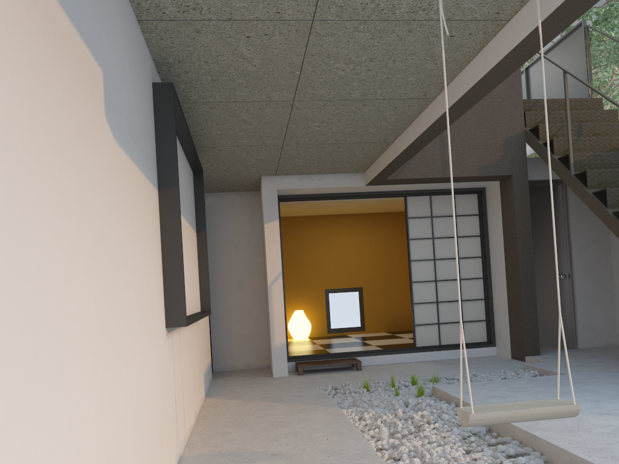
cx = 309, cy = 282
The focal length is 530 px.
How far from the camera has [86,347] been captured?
1401 mm

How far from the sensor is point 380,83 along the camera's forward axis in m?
3.36

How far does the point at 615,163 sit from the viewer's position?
5.18m

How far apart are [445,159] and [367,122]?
188cm

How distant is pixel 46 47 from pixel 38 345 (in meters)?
0.69

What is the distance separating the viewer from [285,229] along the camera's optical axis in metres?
9.00

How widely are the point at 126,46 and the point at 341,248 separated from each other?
7.07m

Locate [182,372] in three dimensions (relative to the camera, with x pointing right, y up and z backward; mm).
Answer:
(-791, -560, -3318)

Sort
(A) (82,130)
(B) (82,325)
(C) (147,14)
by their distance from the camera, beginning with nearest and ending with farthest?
(B) (82,325)
(A) (82,130)
(C) (147,14)

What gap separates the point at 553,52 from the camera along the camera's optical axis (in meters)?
7.17

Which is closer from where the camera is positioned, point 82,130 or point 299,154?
point 82,130

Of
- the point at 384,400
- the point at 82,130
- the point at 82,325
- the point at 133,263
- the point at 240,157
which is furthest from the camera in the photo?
the point at 240,157

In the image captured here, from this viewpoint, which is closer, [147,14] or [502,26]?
[147,14]

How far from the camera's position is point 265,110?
12.2 ft

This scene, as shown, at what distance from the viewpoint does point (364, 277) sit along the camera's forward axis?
9.13 m

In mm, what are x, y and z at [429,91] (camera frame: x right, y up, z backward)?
(800, 1274, -3560)

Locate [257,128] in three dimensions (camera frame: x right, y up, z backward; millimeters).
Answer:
(-404, 1191, -4124)

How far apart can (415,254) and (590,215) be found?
2.06 m

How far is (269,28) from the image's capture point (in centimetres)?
258

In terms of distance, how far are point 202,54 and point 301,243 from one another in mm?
6237

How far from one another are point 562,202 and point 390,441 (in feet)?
14.5

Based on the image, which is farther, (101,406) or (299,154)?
(299,154)

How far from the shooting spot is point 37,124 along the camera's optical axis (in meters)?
1.14
